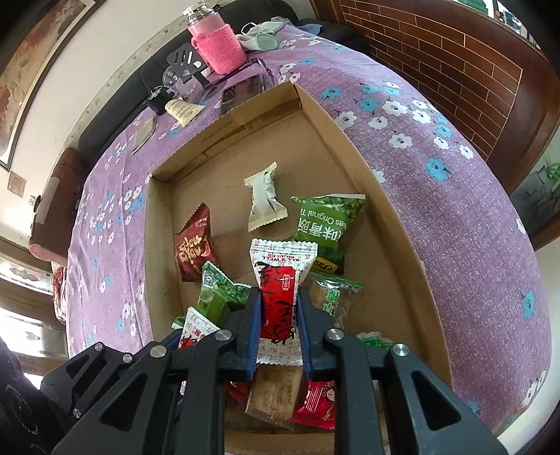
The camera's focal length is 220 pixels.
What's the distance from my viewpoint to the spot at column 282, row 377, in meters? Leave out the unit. 0.129
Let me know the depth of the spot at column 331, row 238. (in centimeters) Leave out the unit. 12.9
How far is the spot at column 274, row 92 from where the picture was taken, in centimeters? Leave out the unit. 19.0
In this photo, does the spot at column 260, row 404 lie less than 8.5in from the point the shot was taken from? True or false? True.
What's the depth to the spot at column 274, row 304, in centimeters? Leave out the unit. 11.4
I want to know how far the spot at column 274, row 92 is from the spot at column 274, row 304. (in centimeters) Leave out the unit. 20.3
